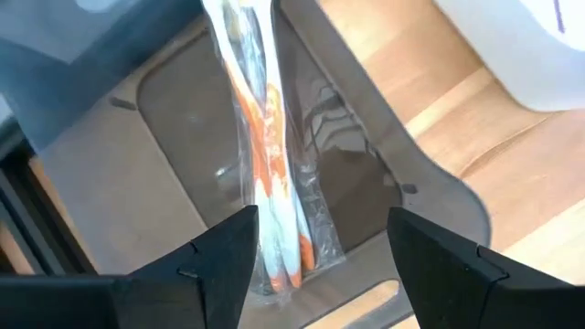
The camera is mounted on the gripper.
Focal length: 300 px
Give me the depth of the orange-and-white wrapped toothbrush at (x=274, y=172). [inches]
6
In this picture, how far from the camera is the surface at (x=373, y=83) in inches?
7
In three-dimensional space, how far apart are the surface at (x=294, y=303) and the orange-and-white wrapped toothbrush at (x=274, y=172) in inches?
4
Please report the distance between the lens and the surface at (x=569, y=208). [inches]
7
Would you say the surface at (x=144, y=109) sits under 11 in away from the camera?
yep
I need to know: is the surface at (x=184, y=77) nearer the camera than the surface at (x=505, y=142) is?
nope
